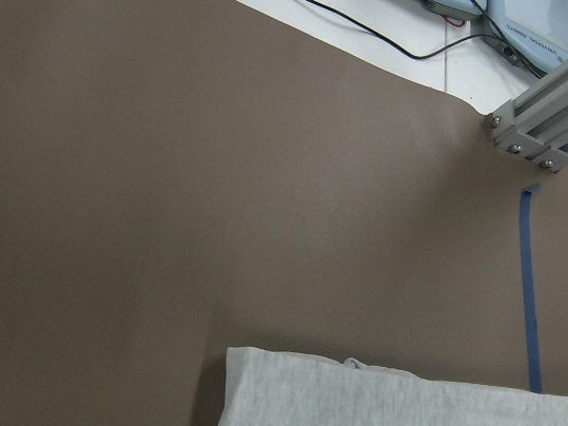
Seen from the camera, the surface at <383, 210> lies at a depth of 315 mm.
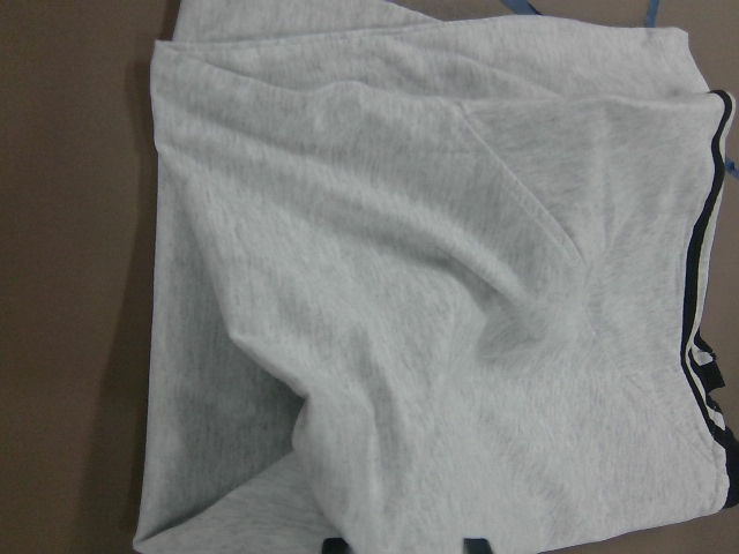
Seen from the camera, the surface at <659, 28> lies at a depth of 344 mm.
